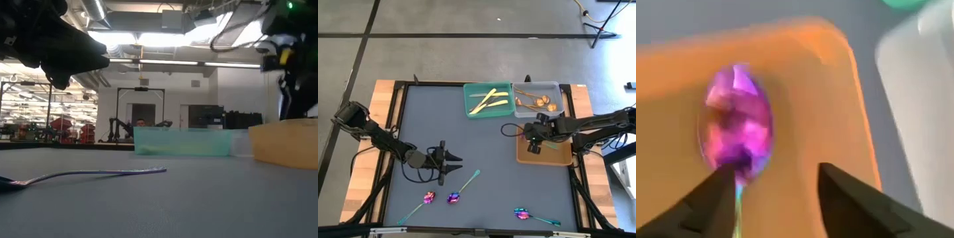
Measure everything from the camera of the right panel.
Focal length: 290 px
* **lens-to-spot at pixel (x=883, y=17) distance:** 23 centimeters
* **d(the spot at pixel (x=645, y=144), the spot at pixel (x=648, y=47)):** 6 centimeters
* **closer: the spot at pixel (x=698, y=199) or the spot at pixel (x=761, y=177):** The spot at pixel (x=698, y=199)
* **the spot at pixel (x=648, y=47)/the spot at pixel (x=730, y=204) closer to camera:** The spot at pixel (x=730, y=204)
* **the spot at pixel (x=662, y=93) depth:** 16 centimeters
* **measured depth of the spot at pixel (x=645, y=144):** 15 centimeters
